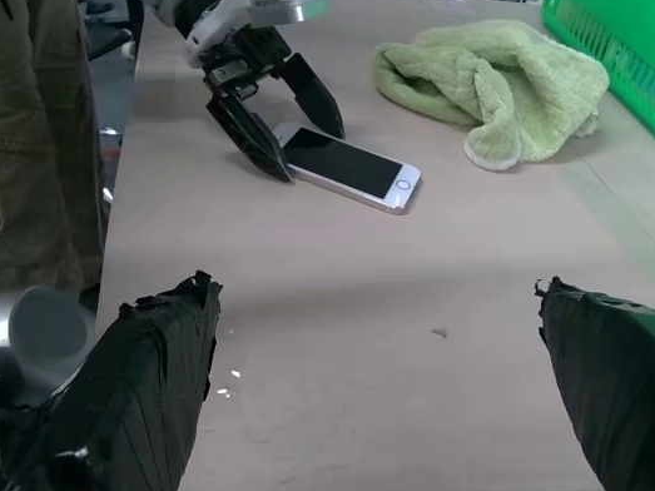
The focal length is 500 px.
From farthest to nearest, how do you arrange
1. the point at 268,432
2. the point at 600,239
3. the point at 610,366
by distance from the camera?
the point at 600,239 > the point at 268,432 > the point at 610,366

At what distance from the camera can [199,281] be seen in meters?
0.095

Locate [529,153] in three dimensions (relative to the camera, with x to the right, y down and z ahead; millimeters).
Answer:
(170, -78, 417)

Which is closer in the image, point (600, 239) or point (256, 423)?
point (256, 423)

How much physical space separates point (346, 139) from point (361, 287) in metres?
0.161

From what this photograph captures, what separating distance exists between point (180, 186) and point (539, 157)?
0.959 feet

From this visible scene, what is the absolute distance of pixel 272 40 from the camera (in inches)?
13.98

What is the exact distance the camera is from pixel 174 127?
37.9cm

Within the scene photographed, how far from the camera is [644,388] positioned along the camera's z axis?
68 mm

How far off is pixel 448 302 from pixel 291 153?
16.5 cm

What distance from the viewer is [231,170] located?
35.4cm

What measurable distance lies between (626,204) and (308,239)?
0.897 ft

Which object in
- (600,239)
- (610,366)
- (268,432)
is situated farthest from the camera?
(600,239)

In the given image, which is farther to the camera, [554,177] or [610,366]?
[554,177]

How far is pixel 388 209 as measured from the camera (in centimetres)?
35.1

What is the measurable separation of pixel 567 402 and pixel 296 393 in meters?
0.162

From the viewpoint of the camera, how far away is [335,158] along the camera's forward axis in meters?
0.377

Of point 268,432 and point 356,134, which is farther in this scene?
point 356,134

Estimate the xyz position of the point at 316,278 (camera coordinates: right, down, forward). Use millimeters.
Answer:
(-7, 20, 296)

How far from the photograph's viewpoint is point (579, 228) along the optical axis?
1.214 ft

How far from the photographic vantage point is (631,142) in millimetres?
483

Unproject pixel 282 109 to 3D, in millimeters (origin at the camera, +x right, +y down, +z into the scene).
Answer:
(-38, -116, 424)

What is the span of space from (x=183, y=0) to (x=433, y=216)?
0.229 meters
